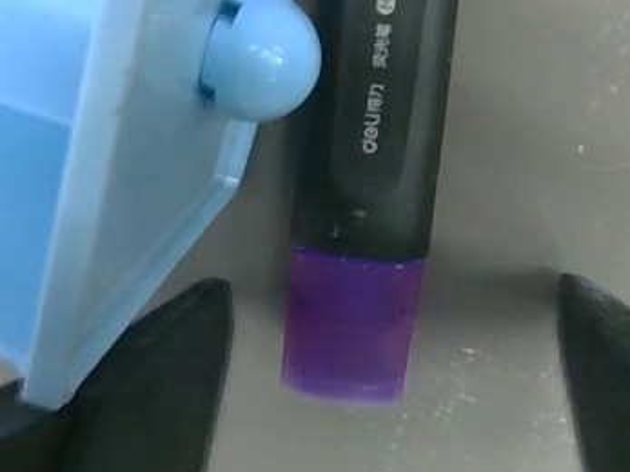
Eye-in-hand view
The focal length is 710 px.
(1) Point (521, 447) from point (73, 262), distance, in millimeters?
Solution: Approx. 122 mm.
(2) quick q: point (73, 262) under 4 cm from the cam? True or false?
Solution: False.
